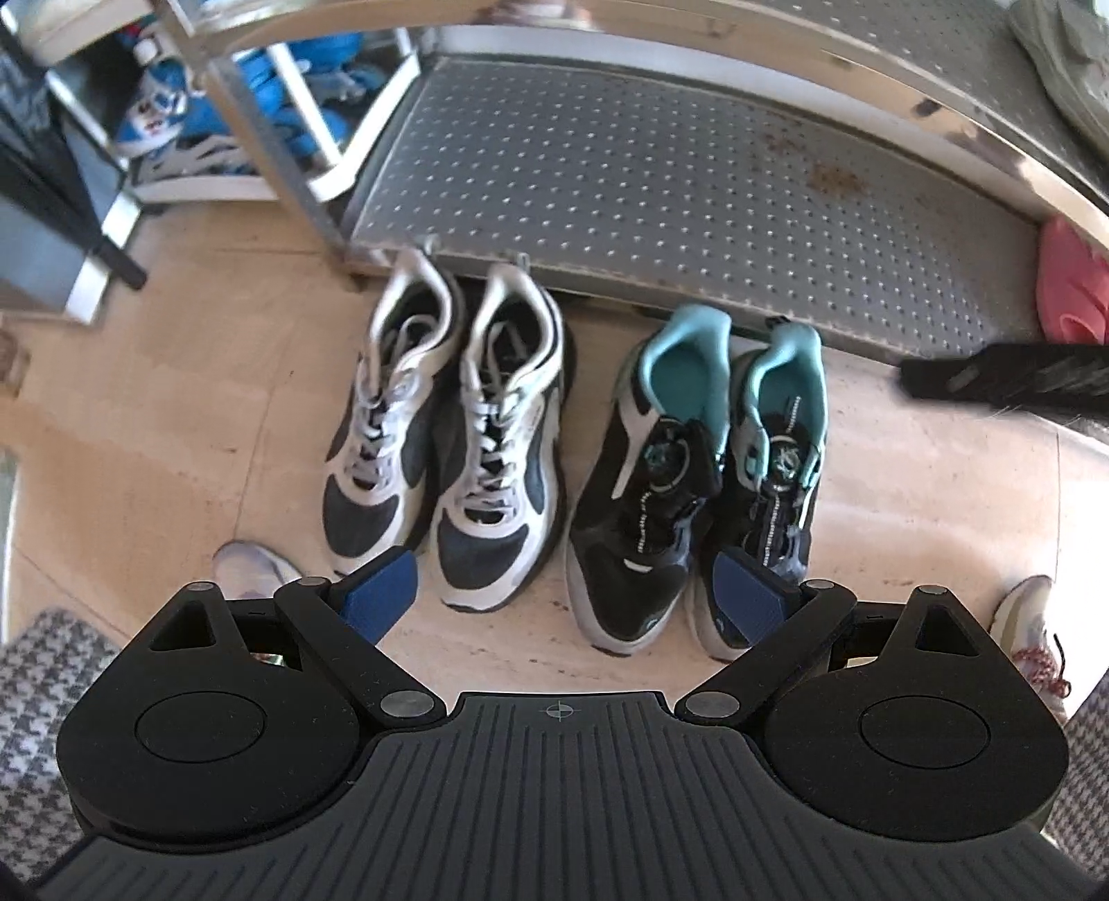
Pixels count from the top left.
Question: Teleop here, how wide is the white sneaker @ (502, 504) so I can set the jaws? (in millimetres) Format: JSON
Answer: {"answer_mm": 82}

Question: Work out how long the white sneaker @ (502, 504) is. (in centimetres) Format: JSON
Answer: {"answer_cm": 24.5}

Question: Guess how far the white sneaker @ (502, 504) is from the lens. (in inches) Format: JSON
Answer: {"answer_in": 14.4}

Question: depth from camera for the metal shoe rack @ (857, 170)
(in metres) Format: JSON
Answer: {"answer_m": 0.456}

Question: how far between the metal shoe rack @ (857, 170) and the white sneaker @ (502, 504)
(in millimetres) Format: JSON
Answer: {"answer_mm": 513}

